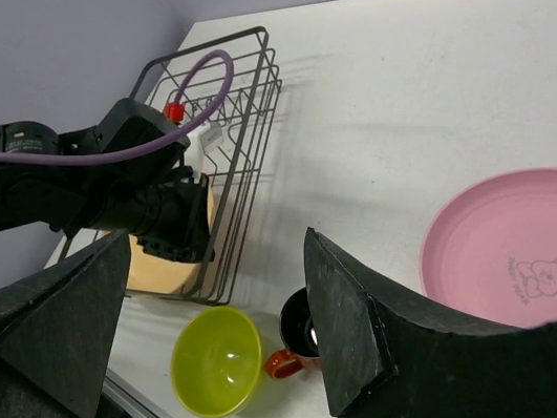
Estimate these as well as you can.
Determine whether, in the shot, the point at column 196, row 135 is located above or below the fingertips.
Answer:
Above
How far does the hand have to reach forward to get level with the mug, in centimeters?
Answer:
4.6
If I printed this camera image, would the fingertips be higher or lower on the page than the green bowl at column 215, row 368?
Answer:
Higher
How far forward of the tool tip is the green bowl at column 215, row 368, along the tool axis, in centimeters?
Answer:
6.1
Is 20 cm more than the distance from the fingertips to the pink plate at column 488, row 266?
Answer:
No
